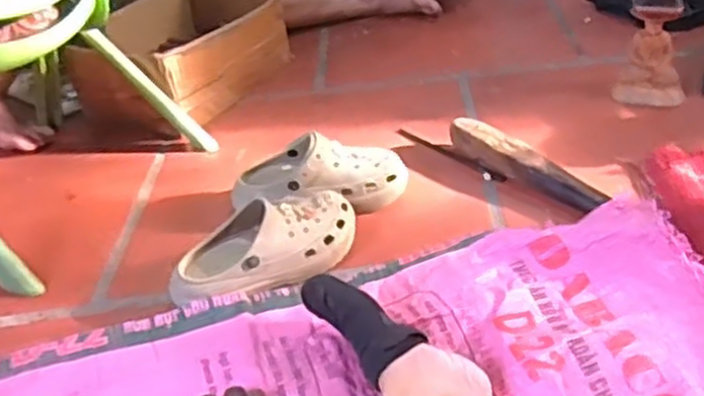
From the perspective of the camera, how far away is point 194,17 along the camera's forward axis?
61.12 inches

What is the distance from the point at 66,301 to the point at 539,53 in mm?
892

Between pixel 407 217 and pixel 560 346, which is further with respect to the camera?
pixel 407 217

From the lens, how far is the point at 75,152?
137.7cm

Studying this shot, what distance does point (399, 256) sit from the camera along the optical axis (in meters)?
0.999

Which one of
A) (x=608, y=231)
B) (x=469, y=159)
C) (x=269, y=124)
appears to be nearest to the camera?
(x=608, y=231)

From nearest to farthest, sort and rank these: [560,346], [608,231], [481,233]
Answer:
[560,346]
[608,231]
[481,233]

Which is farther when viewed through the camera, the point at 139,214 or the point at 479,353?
the point at 139,214

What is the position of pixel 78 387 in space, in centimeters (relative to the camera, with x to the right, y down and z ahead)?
(-27.4, 19.1, 89.2)

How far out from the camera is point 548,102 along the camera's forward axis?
4.199ft

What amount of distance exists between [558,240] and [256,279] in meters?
0.368

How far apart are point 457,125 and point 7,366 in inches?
24.95

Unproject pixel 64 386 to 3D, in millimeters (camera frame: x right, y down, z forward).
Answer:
(-290, 190, 896)

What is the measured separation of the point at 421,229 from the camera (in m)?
1.030

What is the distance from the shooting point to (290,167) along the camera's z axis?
1096 mm

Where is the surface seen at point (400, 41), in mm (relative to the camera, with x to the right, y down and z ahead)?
(104, -328, 1551)

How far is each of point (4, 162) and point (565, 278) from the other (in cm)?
93.0

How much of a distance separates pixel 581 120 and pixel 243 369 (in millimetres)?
664

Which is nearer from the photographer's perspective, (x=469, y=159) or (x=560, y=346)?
(x=560, y=346)

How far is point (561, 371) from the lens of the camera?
785mm

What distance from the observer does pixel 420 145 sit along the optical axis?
47.08 inches

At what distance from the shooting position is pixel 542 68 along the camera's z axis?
4.497 ft

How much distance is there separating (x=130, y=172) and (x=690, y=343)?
88.0 centimetres
